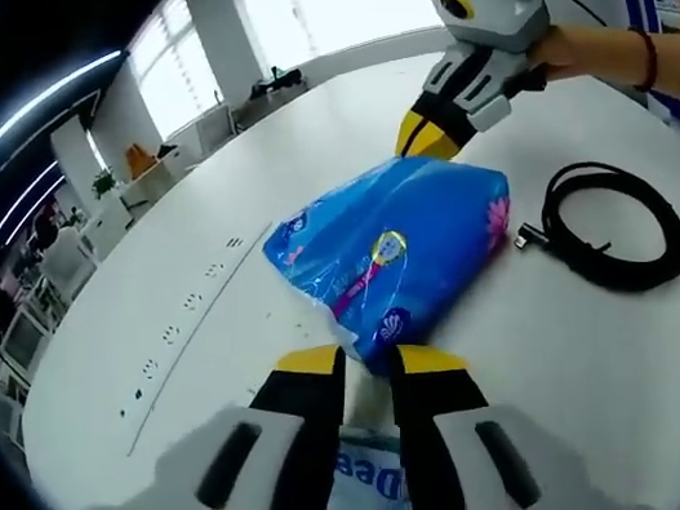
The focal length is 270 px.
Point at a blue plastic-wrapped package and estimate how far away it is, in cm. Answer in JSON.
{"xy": [389, 245], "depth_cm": 13.7}
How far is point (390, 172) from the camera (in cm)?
15.3
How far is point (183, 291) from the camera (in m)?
0.241
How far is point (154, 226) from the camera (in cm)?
46.2
